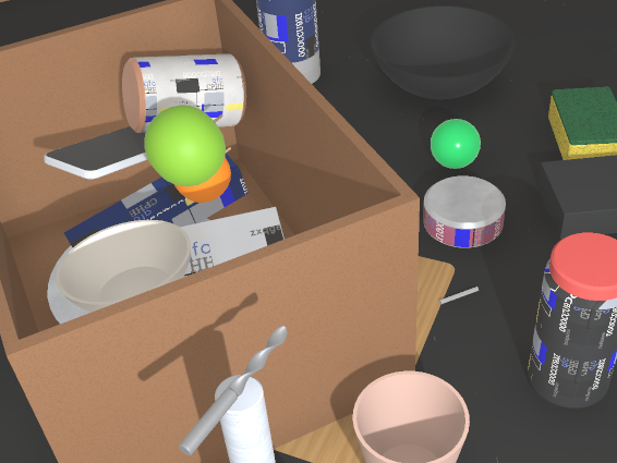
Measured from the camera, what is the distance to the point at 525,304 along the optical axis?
0.822 metres

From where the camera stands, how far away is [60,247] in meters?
0.926

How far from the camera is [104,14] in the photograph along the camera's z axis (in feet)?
4.365

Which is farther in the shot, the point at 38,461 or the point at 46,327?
the point at 46,327

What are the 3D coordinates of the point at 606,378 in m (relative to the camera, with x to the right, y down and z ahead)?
(0.249, 0.123, 0.708)

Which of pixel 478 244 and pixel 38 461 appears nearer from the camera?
pixel 38 461

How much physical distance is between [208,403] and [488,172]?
479 millimetres

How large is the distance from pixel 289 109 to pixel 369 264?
214 mm

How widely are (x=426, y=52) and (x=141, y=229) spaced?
0.570 meters

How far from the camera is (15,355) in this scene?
53.1 cm

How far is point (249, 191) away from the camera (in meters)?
0.976

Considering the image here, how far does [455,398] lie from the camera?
652 millimetres

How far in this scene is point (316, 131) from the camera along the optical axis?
736mm

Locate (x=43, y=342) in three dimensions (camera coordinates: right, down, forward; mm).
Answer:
(-168, 70, 534)

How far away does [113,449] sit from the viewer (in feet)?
2.057

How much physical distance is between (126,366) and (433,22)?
2.449ft

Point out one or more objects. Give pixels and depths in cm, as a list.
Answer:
- bowl (123, 263): 74.0 cm
- jar (581, 318): 65.0 cm
- phone (100, 154): 79.3 cm
- sponge (589, 123): 96.5 cm
